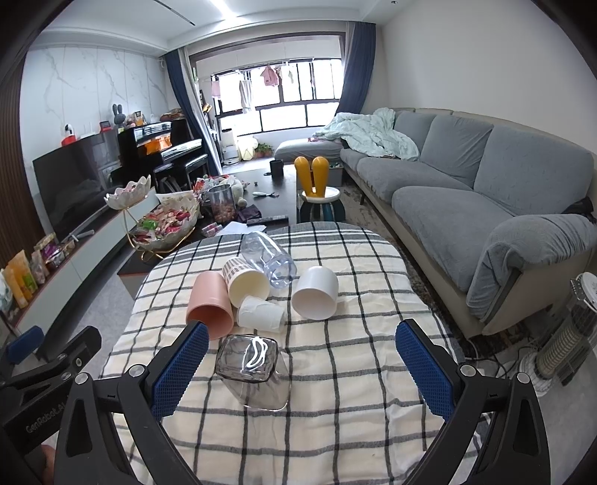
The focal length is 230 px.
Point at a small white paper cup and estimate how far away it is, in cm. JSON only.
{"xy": [261, 313], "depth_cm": 32.1}
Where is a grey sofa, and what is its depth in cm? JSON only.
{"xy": [466, 194], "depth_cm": 95.8}
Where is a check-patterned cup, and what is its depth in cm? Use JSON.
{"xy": [246, 282], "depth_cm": 36.0}
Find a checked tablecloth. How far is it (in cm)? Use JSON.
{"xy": [336, 392], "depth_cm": 24.8}
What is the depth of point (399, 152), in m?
1.721
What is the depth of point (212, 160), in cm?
297.1
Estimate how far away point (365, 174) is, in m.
1.496
